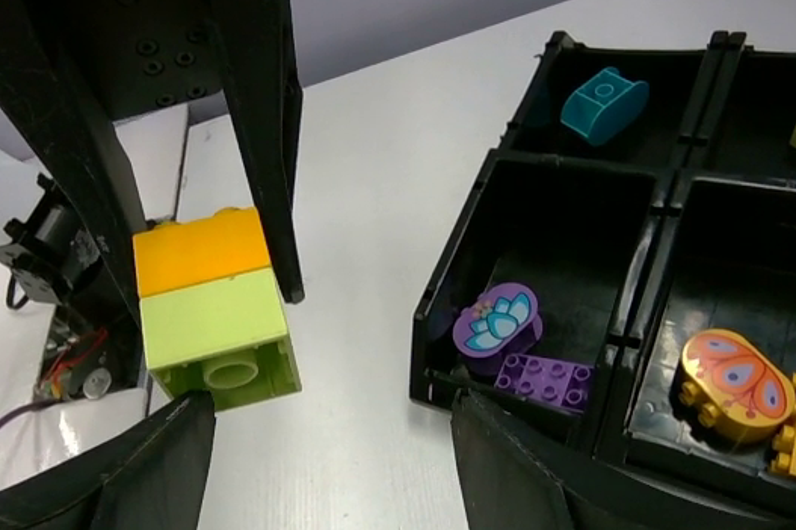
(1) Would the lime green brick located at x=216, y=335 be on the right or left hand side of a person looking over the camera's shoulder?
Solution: left
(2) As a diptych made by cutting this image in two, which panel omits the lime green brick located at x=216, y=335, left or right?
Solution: right
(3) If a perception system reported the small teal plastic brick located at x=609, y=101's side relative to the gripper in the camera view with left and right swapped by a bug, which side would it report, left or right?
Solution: left
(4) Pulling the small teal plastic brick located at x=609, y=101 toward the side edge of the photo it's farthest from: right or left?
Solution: left
